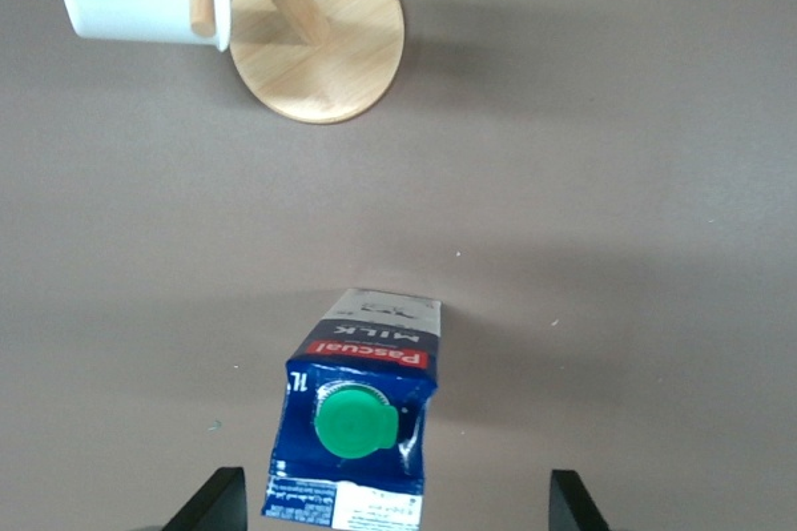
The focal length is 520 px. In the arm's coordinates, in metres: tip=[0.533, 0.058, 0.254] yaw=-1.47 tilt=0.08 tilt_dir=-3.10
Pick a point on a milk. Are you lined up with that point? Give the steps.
Milk: at (357, 426)
Spot straight below the gripper: (407, 420)
Error right in the picture ≈ -0.022 m
Error up in the picture ≈ 0.000 m
Picture right, in the arm's axes = (cos(yaw), sin(yaw)) = (cos(-1.47), sin(-1.47)) = (0.101, -0.995)
Picture up, in the arm's axes = (-sin(yaw), cos(yaw)) = (0.995, 0.101)
Move = error right × picture right + error up × picture up = -0.022 × (0.101, -0.995) + 0.000 × (0.995, 0.101) = (-0.002, 0.022) m
Goal = tip + move = (0.533, 0.058) + (-0.002, 0.022) = (0.531, 0.080) m
Distance to move = √((-0.002)² + 0.022²) = 0.022 m
Lined up (within 0.02 m)? 0.022 ≥ 0.02, so no
